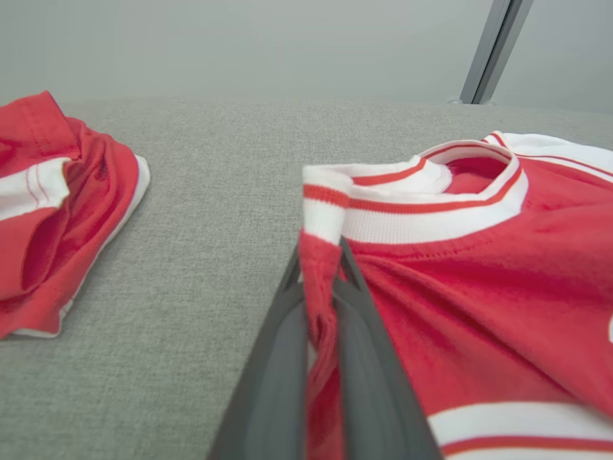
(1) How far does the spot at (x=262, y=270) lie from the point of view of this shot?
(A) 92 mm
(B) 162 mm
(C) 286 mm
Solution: (B) 162 mm
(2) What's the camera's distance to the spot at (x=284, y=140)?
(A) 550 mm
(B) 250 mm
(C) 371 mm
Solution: (B) 250 mm
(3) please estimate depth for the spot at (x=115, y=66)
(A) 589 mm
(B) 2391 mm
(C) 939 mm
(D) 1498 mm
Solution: (A) 589 mm
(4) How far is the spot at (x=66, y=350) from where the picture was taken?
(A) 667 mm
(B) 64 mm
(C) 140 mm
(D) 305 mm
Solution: (C) 140 mm
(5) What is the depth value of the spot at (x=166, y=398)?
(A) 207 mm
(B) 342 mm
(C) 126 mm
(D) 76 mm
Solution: (C) 126 mm
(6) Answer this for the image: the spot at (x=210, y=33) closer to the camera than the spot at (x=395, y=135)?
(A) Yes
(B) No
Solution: (B) No
